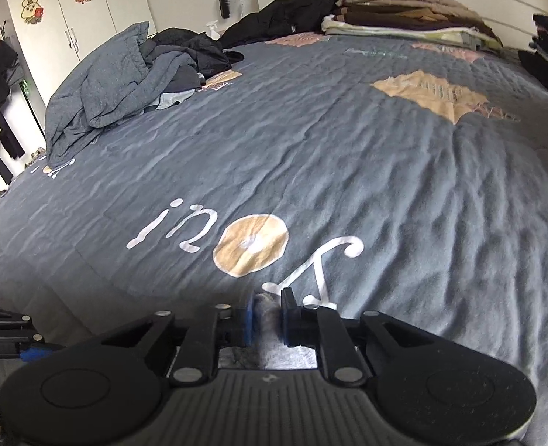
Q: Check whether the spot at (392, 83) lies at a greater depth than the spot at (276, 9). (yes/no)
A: No.
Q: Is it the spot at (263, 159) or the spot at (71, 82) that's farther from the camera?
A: Between the spot at (263, 159) and the spot at (71, 82), the object deeper in the scene is the spot at (71, 82).
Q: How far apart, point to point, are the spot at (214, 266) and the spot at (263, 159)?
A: distance from the spot at (214, 266) to the spot at (263, 159) is roughly 5.5 in
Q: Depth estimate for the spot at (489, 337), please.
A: The depth at the spot at (489, 337) is 4.7 in.
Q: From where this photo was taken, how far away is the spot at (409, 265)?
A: Measured from the camera, the spot at (409, 265) is 6.8 in away.
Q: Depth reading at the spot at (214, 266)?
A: The range from the camera to the spot at (214, 266) is 8.1 in.
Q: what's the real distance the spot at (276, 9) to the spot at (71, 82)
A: The spot at (276, 9) and the spot at (71, 82) sit about 37.5 in from each other.
